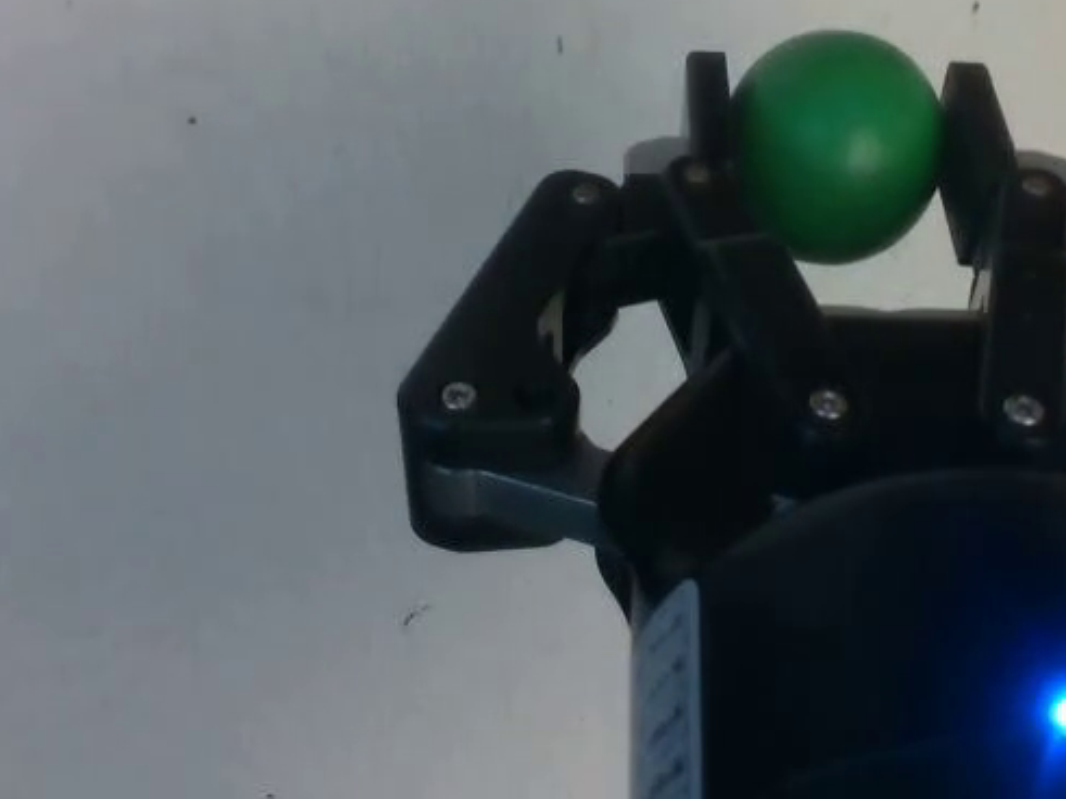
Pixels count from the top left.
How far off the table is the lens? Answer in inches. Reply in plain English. The camera is at 14.8 inches.
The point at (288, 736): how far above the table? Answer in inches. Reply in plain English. Its height is 0.0 inches.
